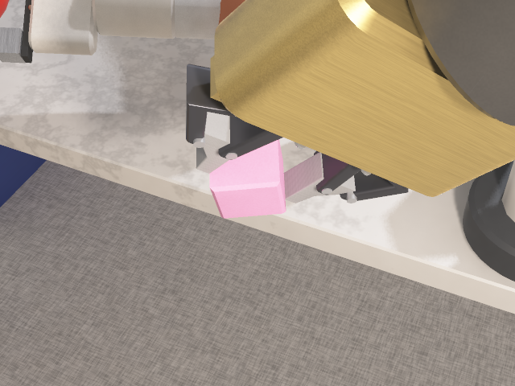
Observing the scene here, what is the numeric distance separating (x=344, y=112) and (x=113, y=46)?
2.148 ft

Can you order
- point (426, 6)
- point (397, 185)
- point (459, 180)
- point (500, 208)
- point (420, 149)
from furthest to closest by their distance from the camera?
1. point (500, 208)
2. point (397, 185)
3. point (459, 180)
4. point (420, 149)
5. point (426, 6)

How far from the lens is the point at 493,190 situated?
2.004 feet

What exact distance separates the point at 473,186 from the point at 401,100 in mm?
416

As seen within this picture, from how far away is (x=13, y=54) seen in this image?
2.073 feet

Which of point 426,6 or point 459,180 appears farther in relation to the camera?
point 459,180

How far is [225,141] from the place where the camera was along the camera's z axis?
0.890ft

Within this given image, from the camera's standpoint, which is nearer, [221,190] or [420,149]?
[420,149]

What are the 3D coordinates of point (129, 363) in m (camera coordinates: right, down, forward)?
(-0.281, 0.376, 1.587)

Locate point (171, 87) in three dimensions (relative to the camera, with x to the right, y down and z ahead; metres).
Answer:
(-0.093, -0.114, 0.781)

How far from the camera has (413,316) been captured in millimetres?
1664

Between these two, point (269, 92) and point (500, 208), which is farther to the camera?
point (500, 208)

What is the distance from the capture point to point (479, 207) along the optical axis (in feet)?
1.957

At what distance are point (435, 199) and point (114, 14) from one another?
0.329m

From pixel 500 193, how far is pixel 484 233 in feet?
0.156

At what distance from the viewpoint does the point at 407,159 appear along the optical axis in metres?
0.260

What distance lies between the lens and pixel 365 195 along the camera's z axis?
311 millimetres

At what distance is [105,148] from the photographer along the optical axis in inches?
27.99

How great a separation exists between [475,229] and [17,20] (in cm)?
60.5

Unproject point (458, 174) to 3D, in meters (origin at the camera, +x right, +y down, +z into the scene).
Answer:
(0.076, -0.007, 0.272)

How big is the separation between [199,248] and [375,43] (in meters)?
1.642

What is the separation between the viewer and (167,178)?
679 millimetres

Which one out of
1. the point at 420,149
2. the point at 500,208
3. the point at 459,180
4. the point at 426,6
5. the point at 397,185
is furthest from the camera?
the point at 500,208
